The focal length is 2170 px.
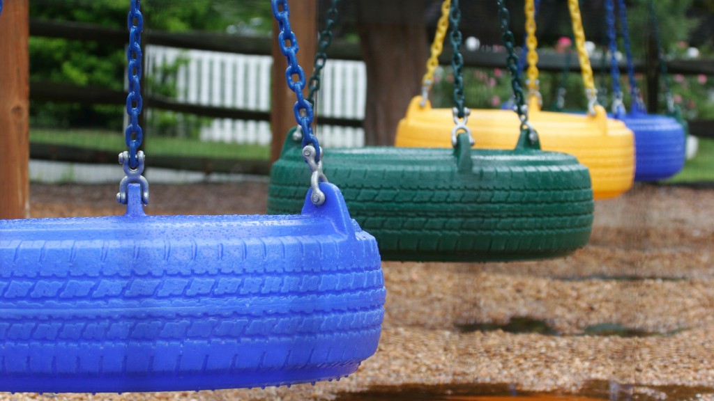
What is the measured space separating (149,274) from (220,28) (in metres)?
20.7

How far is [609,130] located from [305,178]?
2.18 metres

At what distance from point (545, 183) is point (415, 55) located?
7.37 meters

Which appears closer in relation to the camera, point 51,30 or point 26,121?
point 26,121

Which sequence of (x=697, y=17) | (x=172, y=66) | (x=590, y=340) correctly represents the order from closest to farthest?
(x=590, y=340) < (x=697, y=17) < (x=172, y=66)

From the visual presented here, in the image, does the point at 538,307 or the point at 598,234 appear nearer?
the point at 538,307

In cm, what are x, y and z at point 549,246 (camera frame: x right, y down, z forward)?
(49, 12, 555)

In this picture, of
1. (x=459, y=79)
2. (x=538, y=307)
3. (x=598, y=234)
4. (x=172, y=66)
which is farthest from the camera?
(x=172, y=66)

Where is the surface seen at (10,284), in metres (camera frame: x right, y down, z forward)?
(-0.49, 0.12, 3.04)

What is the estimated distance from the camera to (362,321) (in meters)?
3.37

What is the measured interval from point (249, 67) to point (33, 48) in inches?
87.2

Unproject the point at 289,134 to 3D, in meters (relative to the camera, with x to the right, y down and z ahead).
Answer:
(-0.19, -0.18, 6.04)

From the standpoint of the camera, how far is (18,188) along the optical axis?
7613mm

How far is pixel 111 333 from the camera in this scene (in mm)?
3006

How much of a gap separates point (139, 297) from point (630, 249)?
9.38 metres

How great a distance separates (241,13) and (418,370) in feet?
25.8

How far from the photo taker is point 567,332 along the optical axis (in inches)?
314

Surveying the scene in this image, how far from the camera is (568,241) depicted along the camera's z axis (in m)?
5.61

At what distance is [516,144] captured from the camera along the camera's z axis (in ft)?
22.4

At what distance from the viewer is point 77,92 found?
15328 millimetres

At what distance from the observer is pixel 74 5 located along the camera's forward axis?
19.0 meters

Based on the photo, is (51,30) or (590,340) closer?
(590,340)

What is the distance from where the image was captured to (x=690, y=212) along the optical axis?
1556cm
